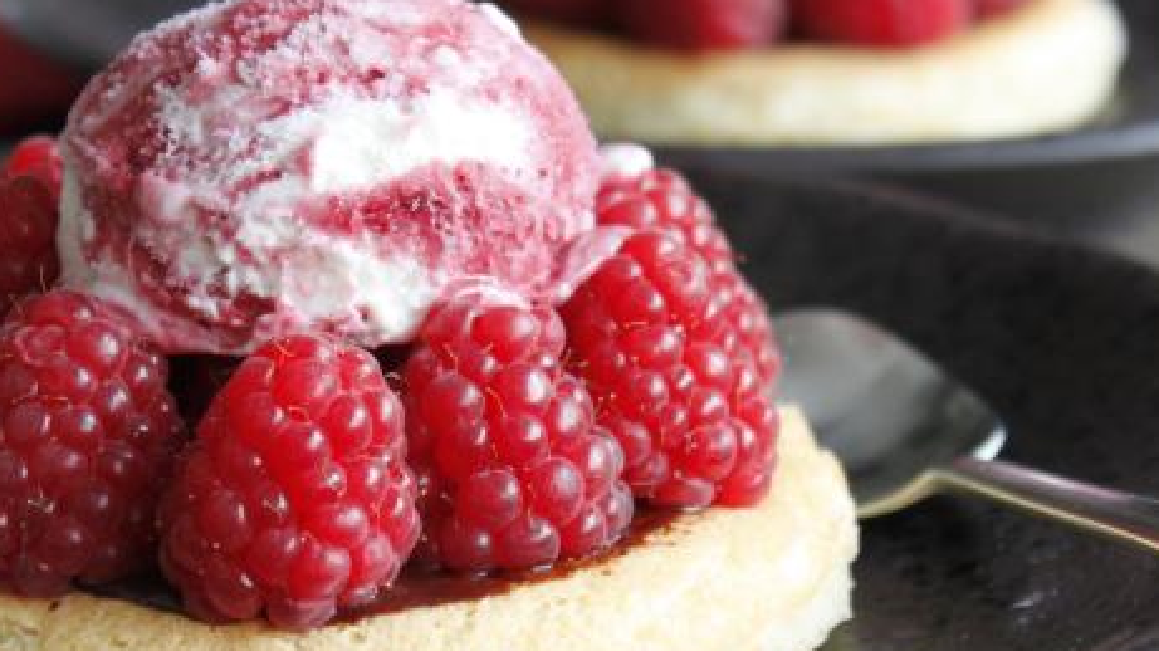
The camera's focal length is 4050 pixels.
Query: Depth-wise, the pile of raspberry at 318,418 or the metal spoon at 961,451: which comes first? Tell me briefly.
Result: Closer: the pile of raspberry
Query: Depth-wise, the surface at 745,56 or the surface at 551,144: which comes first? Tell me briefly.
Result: Closer: the surface at 551,144
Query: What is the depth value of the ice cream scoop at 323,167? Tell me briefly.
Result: Depth: 35.6 cm.
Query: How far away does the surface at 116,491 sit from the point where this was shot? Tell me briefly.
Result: About 34.8 cm from the camera.
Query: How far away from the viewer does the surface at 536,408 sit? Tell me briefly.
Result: Maybe 34.9 cm.
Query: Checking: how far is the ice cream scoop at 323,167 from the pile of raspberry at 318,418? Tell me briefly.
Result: ~2.8 cm
